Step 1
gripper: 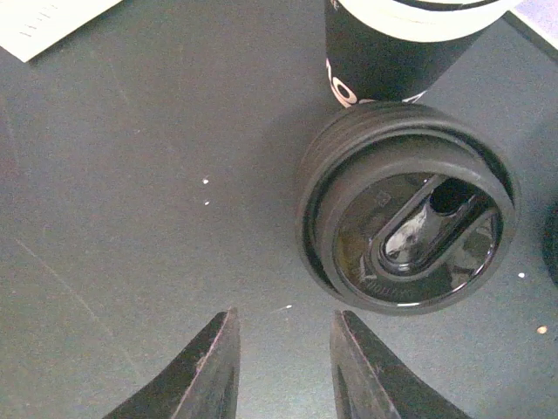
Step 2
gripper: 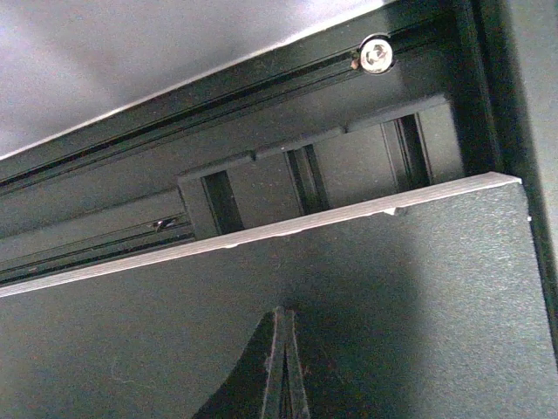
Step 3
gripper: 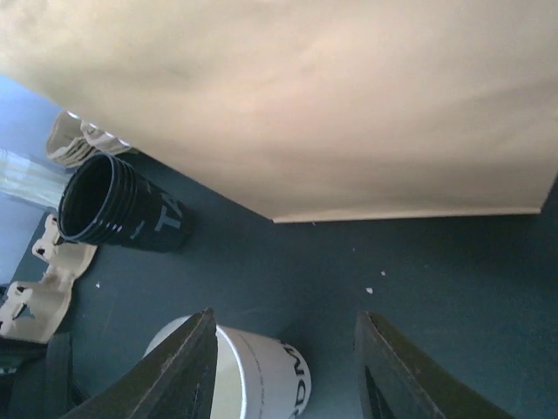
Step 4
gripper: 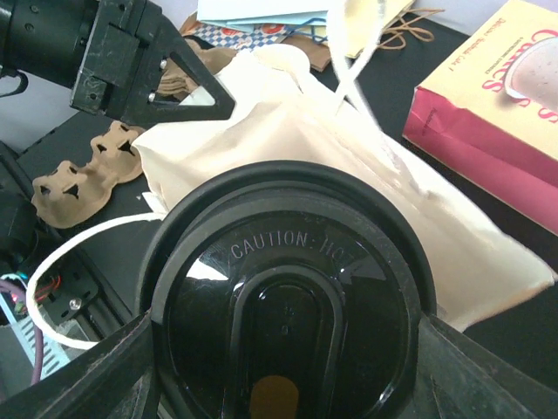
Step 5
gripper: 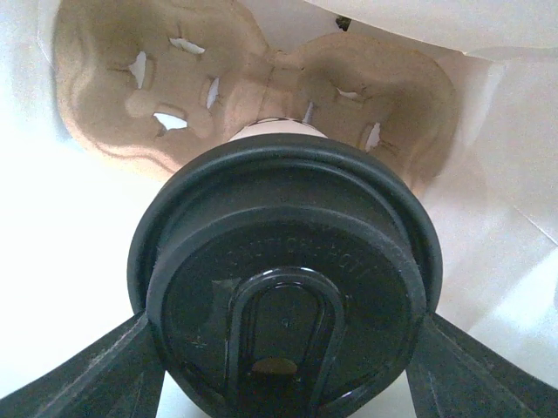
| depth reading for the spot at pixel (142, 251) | 9.0cm |
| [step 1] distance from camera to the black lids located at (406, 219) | 12.6cm |
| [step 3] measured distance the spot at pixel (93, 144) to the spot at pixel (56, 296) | 21.3cm |
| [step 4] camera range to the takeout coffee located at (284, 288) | 8.8cm |
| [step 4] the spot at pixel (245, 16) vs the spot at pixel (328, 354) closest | the spot at pixel (328, 354) |
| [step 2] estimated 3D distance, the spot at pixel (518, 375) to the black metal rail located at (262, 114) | 11.6cm |
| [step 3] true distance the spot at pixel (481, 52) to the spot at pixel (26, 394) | 21.5cm |
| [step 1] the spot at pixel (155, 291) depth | 21.4cm |
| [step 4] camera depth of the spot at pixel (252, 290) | 8.6cm |
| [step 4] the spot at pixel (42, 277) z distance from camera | 46.6cm |
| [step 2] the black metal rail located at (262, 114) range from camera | 13.6cm |
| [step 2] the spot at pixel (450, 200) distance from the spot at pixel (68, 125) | 15.8cm |
